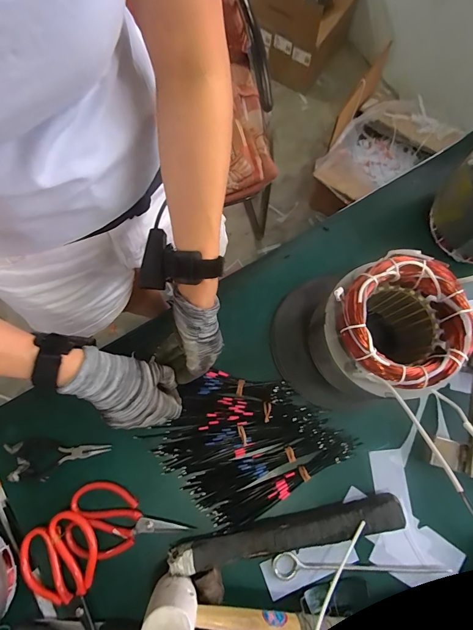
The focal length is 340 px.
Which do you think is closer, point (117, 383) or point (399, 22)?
point (117, 383)

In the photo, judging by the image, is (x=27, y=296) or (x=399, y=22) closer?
(x=27, y=296)

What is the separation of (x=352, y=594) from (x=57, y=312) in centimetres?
55.1

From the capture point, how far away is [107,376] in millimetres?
362

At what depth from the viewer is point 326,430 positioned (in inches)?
18.41

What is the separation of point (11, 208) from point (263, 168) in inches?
25.34

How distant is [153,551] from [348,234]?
52.9cm

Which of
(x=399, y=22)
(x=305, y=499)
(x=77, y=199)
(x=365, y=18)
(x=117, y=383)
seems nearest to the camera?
(x=77, y=199)

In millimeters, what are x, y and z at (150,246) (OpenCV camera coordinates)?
(-100, -80, 397)

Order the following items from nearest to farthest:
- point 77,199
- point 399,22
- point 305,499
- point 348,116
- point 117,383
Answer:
point 77,199
point 117,383
point 305,499
point 348,116
point 399,22

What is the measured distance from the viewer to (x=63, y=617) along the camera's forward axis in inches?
16.32

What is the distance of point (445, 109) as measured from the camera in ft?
3.73

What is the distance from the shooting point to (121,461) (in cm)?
46.0

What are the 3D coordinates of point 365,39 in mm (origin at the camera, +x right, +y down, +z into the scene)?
(521, -1114, 1383)

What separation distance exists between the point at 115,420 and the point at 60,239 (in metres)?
0.21

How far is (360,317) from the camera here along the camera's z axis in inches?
13.30

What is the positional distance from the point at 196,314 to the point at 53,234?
0.553 ft

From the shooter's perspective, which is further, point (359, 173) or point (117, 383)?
point (359, 173)

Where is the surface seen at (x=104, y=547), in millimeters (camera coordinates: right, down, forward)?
(-164, 289, 424)

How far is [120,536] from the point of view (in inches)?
17.01

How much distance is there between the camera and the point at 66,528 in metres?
0.43

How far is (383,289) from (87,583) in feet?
1.63

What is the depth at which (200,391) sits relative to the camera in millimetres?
475
